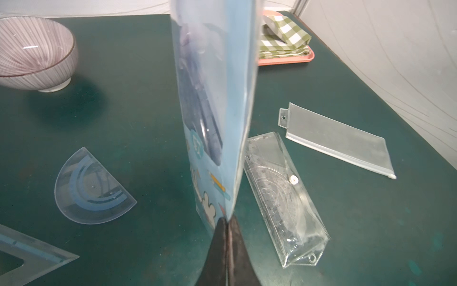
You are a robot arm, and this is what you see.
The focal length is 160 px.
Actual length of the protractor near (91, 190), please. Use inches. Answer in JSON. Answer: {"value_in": 3.6}
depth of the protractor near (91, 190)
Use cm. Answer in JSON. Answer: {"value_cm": 19.7}
